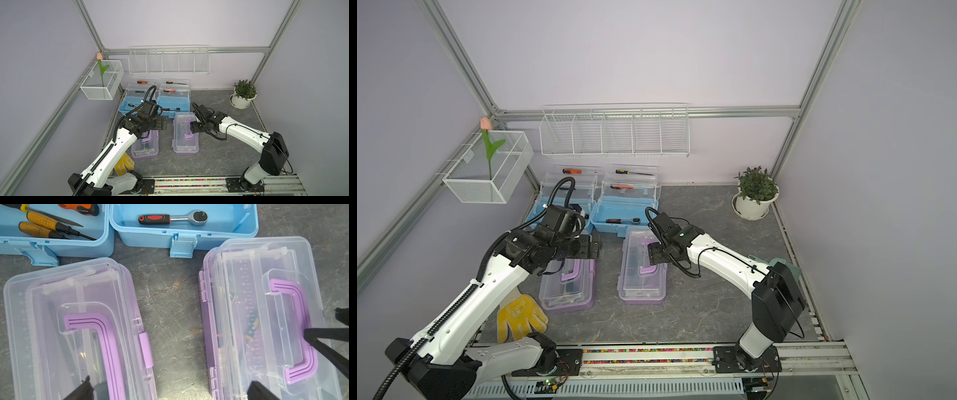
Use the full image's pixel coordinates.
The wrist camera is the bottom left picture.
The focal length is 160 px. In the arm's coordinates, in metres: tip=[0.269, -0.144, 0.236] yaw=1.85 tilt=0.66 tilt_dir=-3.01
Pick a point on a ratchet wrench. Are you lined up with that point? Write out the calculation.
Ratchet wrench: pixel (174, 218)
Spot straight below the gripper: (153, 351)
Gap right in the picture ≈ 0.042 m
Gap up in the picture ≈ 0.264 m
Picture right, in the arm's axes = (cos(yaw), sin(yaw)) = (cos(1.85), sin(1.85)) = (-0.276, 0.961)
Picture up, in the arm's axes = (-sin(yaw), cos(yaw)) = (-0.961, -0.276)
Move = gap right × picture right + gap up × picture up = 0.042 × (-0.276, 0.961) + 0.264 × (-0.961, -0.276) = (-0.265, -0.033) m
Target = tip + move = (0.269, -0.144) + (-0.265, -0.033) = (0.004, -0.177) m
Length of the move = √((-0.265)² + (-0.033)²) = 0.267 m
Lined up (within 0.02 m)? 0.267 ≥ 0.02, so no
